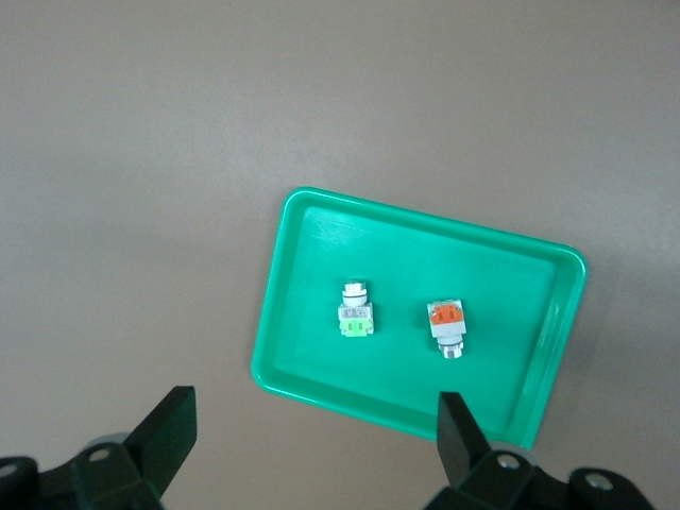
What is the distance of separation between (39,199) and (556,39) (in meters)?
0.656

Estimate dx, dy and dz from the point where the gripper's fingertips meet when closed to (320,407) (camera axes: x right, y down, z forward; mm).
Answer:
(-17, 115, 329)

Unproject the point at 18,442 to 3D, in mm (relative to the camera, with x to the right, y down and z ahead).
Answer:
(-476, 268, 599)

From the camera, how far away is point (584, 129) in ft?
1.423

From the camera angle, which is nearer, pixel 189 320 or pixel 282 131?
pixel 282 131

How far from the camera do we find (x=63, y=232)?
545 millimetres

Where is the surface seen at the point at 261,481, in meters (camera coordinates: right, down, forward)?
(-0.109, 0.297, 0.546)

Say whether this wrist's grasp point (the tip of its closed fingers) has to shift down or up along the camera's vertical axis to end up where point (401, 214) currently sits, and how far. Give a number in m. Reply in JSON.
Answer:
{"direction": "up", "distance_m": 0.112}

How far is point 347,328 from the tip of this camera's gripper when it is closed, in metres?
0.307

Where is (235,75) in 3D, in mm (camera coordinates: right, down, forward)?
(-128, -217, 484)

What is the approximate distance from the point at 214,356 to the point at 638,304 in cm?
50.4

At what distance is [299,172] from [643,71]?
1.236ft

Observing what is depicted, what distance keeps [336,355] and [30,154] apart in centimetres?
47.9

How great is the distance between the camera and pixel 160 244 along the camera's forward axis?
0.526m

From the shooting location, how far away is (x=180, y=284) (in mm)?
529

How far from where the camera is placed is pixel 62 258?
1.805ft

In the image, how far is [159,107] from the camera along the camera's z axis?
0.503 meters

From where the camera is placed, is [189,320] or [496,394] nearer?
[496,394]

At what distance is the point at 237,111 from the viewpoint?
0.489 metres

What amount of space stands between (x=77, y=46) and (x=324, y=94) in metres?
0.322

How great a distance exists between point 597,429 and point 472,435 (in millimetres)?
457

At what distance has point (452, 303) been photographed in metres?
0.456

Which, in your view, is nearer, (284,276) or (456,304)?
(456,304)

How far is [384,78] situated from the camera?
45.9 centimetres

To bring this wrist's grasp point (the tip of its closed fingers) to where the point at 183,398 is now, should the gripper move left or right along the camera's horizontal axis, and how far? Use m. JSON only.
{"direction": "left", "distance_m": 0.044}
